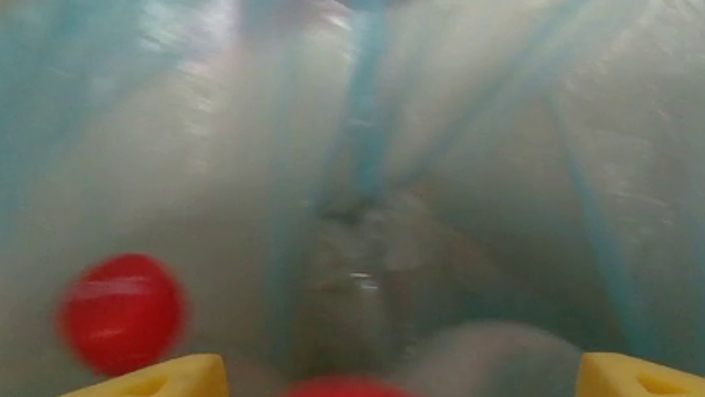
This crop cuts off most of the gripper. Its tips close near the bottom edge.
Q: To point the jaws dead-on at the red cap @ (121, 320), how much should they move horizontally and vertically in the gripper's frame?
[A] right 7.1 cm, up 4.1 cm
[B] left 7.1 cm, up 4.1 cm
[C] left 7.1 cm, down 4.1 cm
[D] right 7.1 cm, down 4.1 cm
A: C
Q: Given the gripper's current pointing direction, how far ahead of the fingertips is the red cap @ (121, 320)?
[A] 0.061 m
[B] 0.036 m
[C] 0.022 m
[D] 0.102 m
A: A
